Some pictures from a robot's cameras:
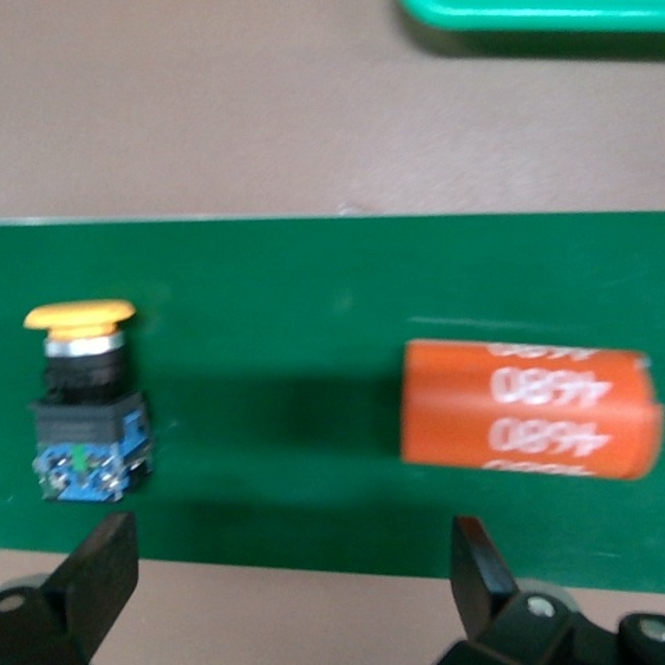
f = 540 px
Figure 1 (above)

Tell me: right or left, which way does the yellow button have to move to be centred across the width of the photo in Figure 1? right
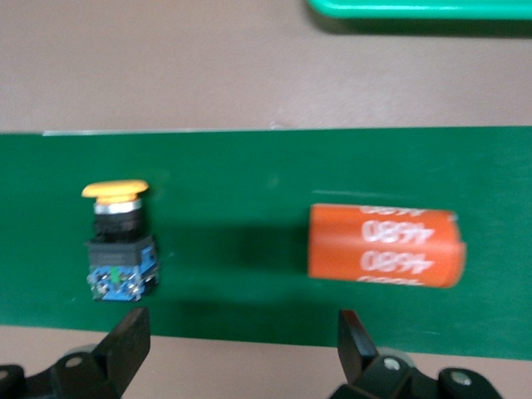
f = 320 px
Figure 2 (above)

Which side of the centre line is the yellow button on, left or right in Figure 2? left
